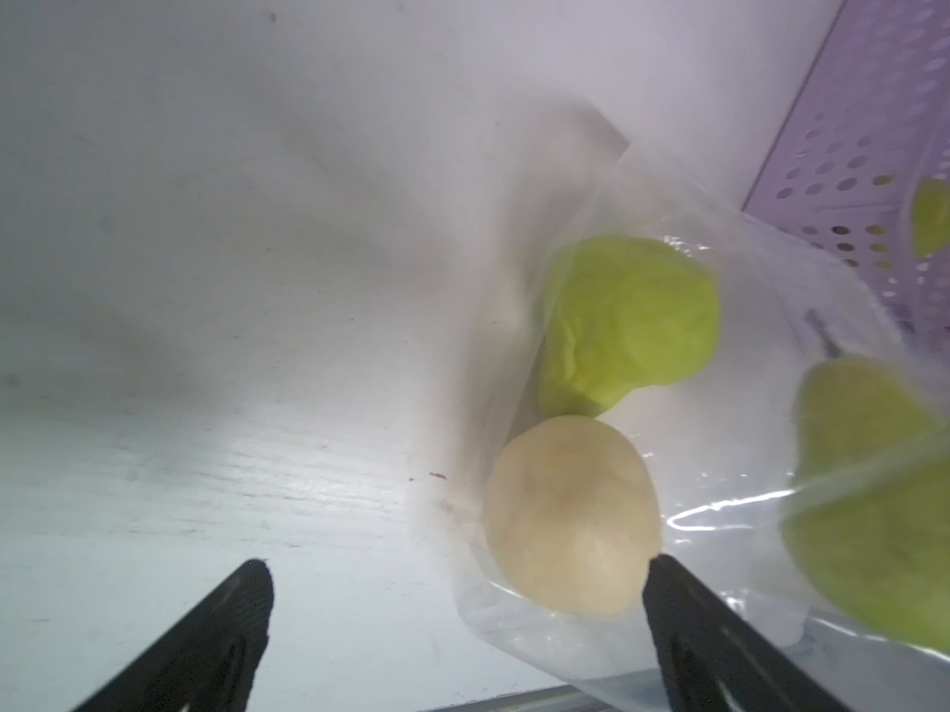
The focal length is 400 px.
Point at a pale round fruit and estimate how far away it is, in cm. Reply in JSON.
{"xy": [572, 517], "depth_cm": 13.9}
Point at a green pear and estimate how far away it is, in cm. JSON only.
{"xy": [635, 315], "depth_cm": 15.2}
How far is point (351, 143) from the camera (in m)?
0.141
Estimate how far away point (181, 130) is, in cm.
11.8
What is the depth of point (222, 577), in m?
0.149
